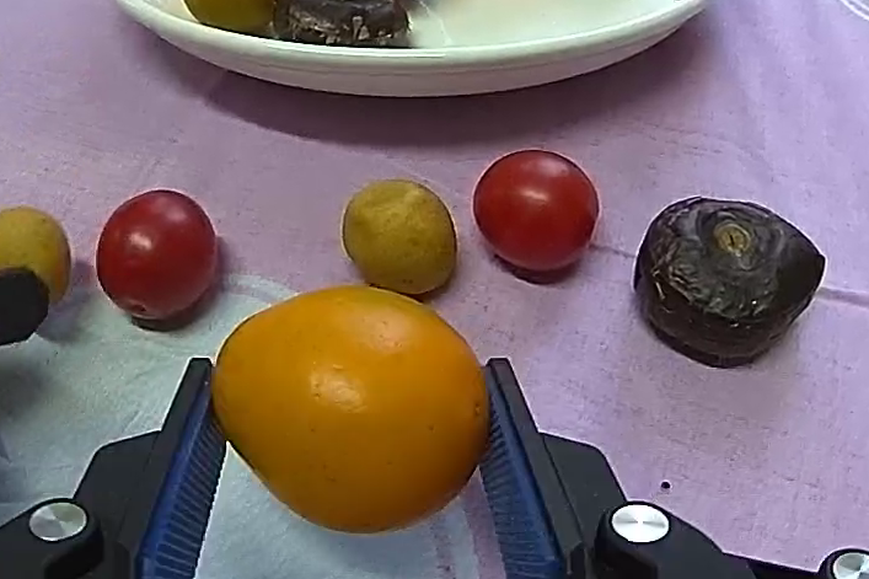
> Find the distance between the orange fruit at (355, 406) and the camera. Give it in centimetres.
9.6
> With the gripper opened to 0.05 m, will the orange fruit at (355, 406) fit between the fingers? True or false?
true
